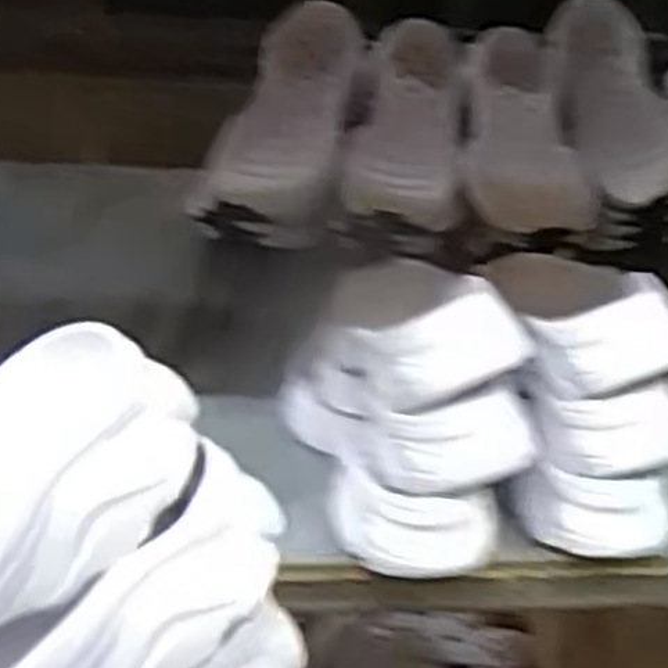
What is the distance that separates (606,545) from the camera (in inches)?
25.45

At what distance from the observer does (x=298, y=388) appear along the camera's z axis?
773 millimetres

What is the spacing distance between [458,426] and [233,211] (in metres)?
0.415

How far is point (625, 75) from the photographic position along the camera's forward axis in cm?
108.8

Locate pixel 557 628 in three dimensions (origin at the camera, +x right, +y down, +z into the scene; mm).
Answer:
(267, 348, 1297)

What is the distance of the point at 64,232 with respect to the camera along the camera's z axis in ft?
3.353

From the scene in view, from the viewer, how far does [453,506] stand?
24.36 inches

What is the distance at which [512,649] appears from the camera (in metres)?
1.279

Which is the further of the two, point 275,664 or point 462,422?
point 462,422

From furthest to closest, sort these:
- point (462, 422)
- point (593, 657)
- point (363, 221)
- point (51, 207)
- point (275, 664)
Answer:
point (593, 657)
point (51, 207)
point (363, 221)
point (462, 422)
point (275, 664)

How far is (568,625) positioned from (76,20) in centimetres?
142.6

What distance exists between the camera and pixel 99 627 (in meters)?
0.377

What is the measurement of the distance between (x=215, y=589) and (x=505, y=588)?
31.6 cm

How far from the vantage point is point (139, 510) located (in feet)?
1.252

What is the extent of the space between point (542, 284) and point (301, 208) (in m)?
0.222

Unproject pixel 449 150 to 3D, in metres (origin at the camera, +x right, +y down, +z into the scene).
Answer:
(0.112, -0.177, 1.027)

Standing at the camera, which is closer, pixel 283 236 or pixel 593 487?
pixel 593 487

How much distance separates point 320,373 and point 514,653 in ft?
2.155

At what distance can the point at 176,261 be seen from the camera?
39.55 inches

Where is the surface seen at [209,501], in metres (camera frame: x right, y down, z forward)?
(-0.046, 0.062, 0.418)

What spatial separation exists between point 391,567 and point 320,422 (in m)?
0.145

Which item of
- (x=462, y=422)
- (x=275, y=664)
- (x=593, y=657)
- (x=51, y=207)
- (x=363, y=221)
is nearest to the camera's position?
(x=275, y=664)

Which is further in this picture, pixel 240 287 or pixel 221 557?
pixel 240 287
